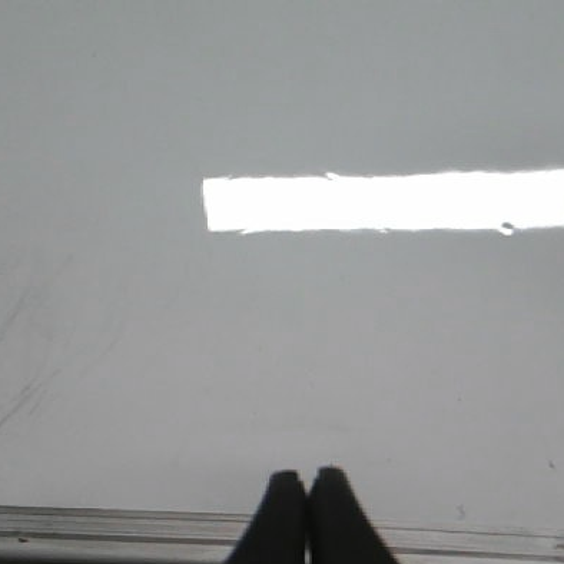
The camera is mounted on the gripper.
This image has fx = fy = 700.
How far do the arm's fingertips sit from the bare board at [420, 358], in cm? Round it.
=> 17
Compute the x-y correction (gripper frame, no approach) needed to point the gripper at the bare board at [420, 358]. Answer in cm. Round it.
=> 4 right; 4 down
